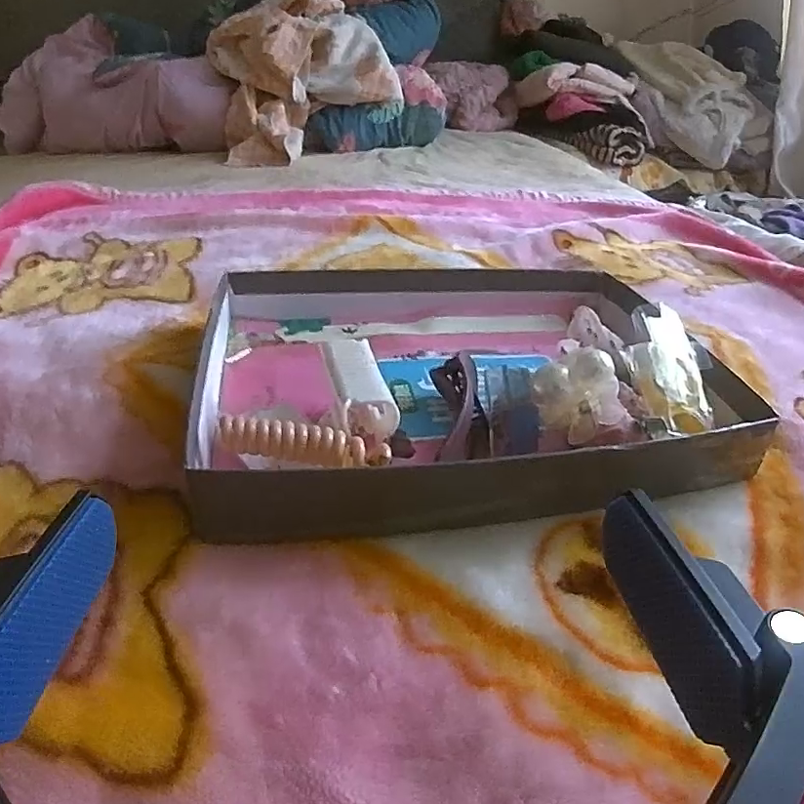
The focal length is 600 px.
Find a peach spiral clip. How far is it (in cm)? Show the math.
Position in the image: (288, 442)
Endpoints: (216, 430), (390, 456)
Apparent size = √((390 − 216)² + (456 − 430)²) = 176 px
Physical size ≈ 7.7 cm
Depth = focal length × physical size / apparent size = 600 × 7.7 / 176 = 26.2 cm
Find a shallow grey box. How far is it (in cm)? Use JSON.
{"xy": [245, 503], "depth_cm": 23.3}
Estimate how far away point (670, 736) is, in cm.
15.4
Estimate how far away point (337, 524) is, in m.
0.241
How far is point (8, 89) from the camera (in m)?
1.501
